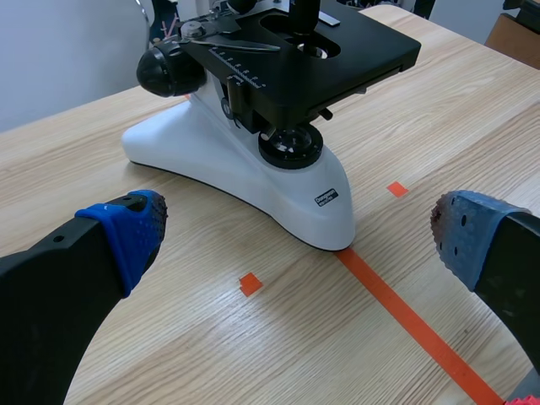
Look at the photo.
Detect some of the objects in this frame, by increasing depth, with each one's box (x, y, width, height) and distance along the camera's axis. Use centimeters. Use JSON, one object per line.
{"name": "white and black microscope", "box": [122, 0, 298, 251], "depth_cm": 22.1}
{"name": "orange tape strip", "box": [336, 248, 168, 157], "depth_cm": 29.1}
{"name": "orange tape square", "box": [240, 273, 22, 24], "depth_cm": 32.9}
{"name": "orange tape square", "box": [386, 181, 22, 16], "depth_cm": 40.9}
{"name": "brown cardboard box", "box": [485, 14, 55, 55], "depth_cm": 95.5}

